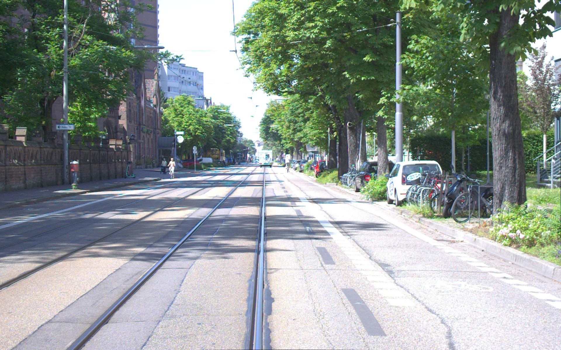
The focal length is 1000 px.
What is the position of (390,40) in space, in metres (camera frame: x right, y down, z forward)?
(4.28, -5.00, 38.27)

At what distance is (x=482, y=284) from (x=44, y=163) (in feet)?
126

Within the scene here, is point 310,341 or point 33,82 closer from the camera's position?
point 310,341

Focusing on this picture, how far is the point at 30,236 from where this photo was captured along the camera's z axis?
20.0 metres

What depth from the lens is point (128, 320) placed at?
9.51 m

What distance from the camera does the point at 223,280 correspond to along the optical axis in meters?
12.5

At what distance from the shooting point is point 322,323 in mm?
9333

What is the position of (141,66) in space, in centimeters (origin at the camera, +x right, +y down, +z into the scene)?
(-880, -669, 6423)

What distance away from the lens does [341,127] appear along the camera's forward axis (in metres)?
73.0

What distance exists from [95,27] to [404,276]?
5156 cm

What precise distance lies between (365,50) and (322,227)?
20.1 meters

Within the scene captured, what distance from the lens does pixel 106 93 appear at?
60.2 m

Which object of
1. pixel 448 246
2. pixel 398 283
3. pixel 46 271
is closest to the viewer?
pixel 398 283

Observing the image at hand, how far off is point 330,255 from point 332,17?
24086 millimetres

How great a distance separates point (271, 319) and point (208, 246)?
789 cm

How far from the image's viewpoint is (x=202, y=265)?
14229 millimetres

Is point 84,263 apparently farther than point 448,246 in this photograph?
No

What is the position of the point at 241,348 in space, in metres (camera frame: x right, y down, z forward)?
(-0.30, 1.40, 7.99)

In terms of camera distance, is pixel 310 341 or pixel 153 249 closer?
pixel 310 341

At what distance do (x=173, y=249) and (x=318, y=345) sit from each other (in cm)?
897

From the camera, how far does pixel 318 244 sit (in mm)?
17988

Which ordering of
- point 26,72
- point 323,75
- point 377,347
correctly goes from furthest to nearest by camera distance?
1. point 323,75
2. point 26,72
3. point 377,347

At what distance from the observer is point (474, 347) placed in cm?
824
